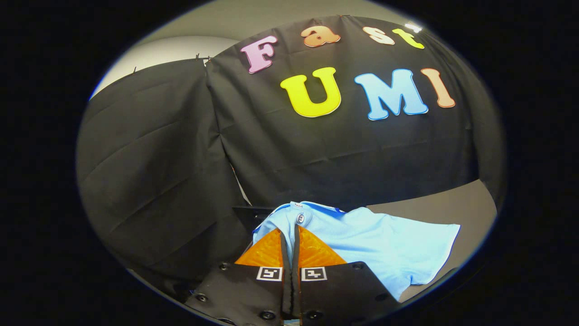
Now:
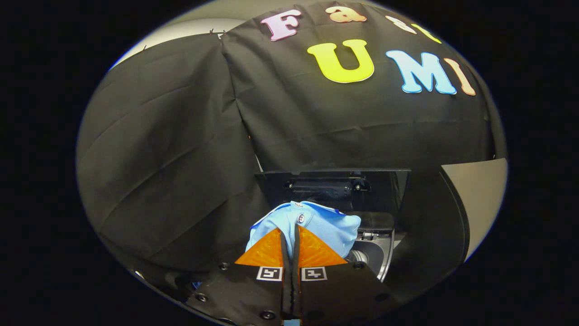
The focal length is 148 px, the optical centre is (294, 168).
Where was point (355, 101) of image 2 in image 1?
[323, 134]
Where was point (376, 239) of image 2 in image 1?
hidden
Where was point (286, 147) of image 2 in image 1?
[265, 178]
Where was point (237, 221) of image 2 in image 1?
[227, 239]
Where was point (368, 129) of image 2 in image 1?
[336, 159]
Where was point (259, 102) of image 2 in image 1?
[240, 137]
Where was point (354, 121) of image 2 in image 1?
[323, 153]
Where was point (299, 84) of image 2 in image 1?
[273, 121]
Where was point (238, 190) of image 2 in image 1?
[224, 215]
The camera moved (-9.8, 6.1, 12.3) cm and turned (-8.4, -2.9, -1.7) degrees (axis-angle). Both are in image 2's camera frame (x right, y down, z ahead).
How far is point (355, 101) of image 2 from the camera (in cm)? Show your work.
Match in image 1: (323, 134)
Lens distortion: too large to triangulate
Depth ~ 63.6 cm
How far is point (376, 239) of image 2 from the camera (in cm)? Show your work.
Match in image 1: hidden, so can't triangulate
Depth ~ 30.0 cm
